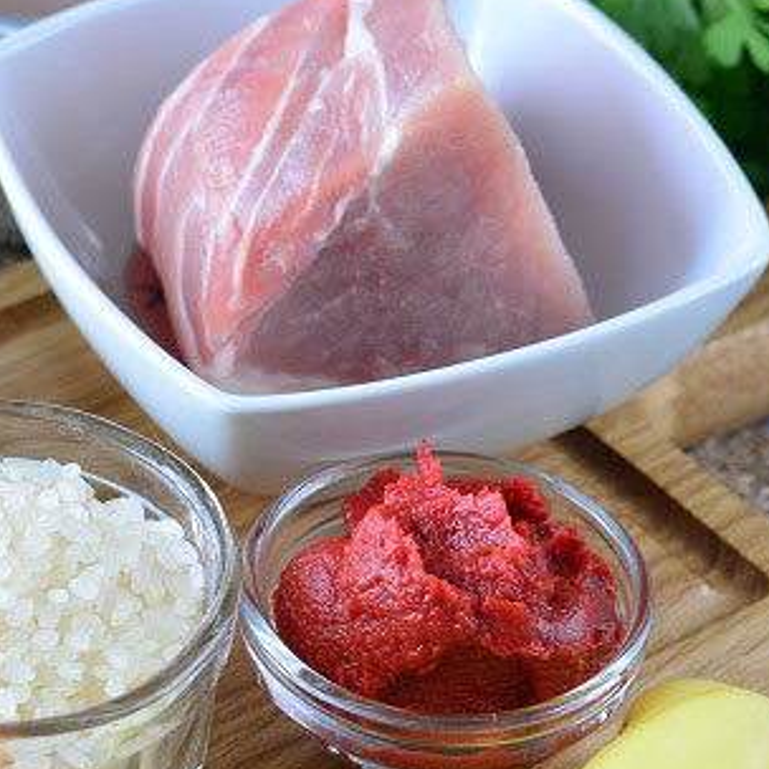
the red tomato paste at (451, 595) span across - 6.0 cm
